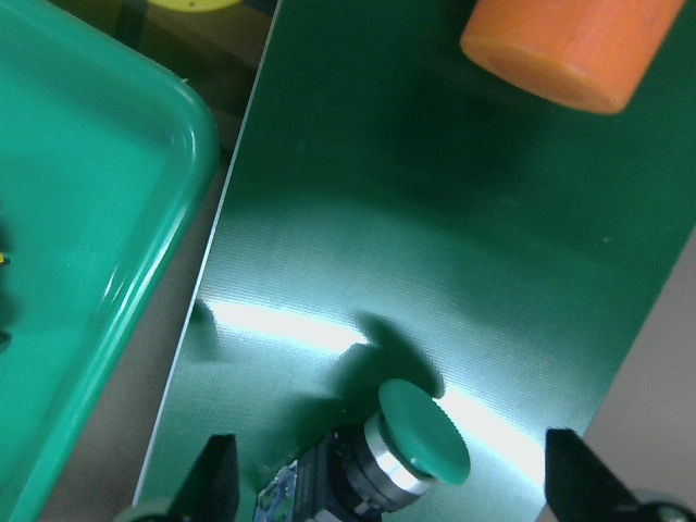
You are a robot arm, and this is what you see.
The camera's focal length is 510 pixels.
[INFO] the green button seen at [421, 432] depth value: 15.1 centimeters.
[INFO] the green button seen at [421, 432] left/right from fingers: 1.0 centimeters to the right.
